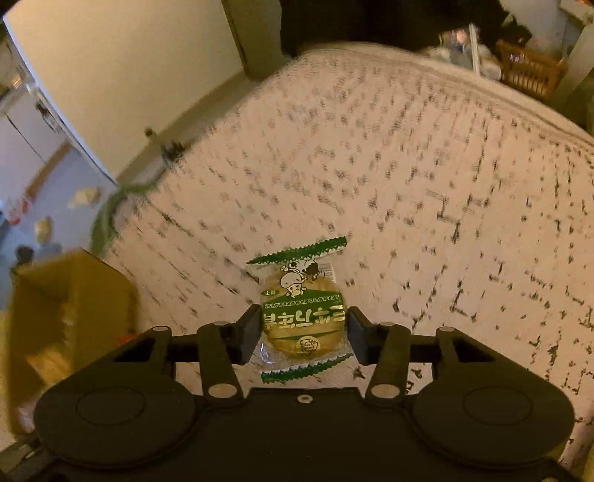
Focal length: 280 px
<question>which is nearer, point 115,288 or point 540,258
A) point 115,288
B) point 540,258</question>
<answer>B) point 540,258</answer>
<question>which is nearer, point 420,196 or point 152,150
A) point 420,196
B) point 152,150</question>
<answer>A) point 420,196</answer>
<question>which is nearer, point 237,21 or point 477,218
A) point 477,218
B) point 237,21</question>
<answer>A) point 477,218</answer>
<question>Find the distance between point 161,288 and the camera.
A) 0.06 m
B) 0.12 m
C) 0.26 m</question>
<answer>C) 0.26 m</answer>
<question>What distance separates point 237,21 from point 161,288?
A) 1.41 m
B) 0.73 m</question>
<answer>A) 1.41 m</answer>
